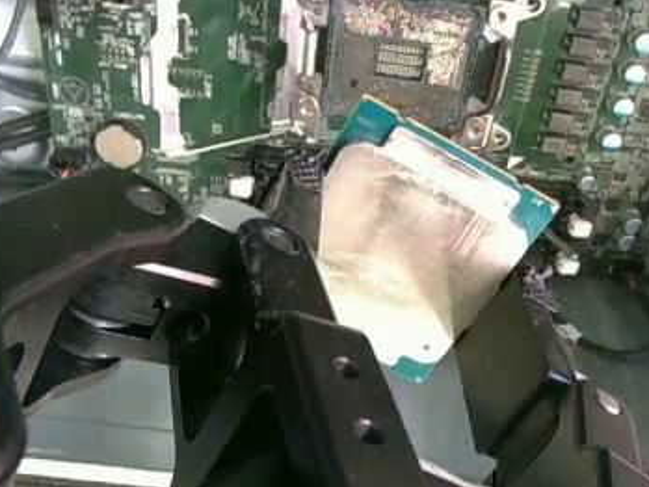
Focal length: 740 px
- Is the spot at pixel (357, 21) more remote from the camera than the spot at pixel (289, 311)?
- Yes.
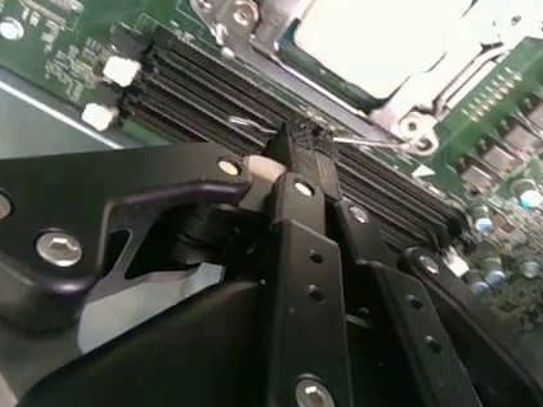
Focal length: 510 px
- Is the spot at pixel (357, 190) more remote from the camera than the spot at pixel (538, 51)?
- Yes.
